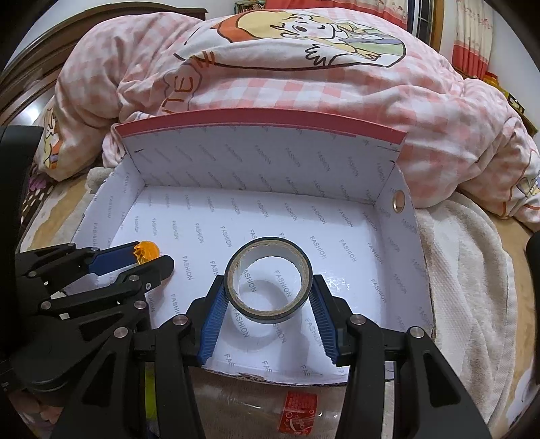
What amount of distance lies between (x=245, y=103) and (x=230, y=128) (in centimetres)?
3.6

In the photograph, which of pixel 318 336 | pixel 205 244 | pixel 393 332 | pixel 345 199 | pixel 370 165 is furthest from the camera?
pixel 345 199

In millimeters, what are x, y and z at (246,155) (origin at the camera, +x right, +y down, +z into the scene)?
(-22, -63, 176)

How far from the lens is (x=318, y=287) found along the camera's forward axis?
10.2 cm

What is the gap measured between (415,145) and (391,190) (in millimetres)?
48

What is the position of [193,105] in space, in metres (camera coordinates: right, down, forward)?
(-0.087, -0.136, 0.194)

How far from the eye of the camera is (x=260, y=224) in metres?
0.19

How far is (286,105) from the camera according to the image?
153mm

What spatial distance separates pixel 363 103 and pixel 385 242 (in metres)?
0.12

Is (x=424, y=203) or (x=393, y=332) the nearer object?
(x=393, y=332)

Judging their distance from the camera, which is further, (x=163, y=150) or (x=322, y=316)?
(x=163, y=150)

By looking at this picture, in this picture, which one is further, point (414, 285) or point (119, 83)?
point (119, 83)

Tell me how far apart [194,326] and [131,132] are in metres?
0.20

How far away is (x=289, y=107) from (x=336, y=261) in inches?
5.27

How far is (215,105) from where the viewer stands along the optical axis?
0.18m

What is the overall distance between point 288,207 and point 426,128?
0.15 metres

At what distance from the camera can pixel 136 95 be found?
20.5 centimetres

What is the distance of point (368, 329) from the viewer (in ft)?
0.22

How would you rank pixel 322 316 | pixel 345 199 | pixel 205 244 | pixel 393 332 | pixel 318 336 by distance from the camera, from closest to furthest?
1. pixel 393 332
2. pixel 322 316
3. pixel 318 336
4. pixel 205 244
5. pixel 345 199

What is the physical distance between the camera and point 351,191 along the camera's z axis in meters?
0.18

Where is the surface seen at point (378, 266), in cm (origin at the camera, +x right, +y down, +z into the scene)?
(9.2, 3.4, 15.8)

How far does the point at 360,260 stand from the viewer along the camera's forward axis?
0.17 metres

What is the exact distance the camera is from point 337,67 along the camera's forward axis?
15.0 centimetres
